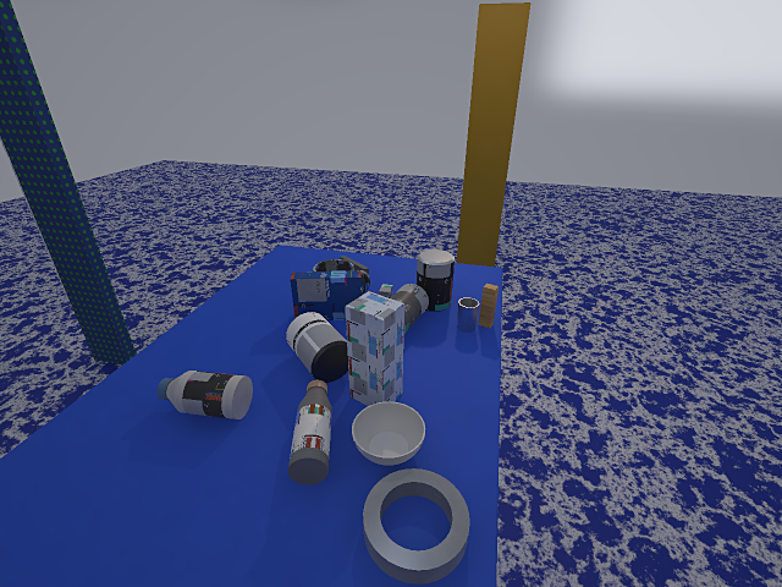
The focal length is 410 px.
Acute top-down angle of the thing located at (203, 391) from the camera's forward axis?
82°
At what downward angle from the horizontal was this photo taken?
28°
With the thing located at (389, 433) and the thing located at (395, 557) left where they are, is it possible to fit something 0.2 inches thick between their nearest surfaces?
yes
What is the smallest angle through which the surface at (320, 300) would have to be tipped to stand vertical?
0°
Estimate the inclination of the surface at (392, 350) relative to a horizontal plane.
90°
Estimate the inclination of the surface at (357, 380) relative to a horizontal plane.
90°
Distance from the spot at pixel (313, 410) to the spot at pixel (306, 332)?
6.0 inches
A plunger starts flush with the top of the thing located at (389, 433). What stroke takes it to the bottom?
1.3 inches
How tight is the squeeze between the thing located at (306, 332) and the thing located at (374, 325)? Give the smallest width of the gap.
1.1 inches
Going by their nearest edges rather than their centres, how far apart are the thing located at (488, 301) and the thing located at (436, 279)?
2.9 inches
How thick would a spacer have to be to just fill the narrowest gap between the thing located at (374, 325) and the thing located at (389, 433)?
0.6 inches
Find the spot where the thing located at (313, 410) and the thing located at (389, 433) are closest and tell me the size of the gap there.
1.1 inches
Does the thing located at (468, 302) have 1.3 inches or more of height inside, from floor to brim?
yes
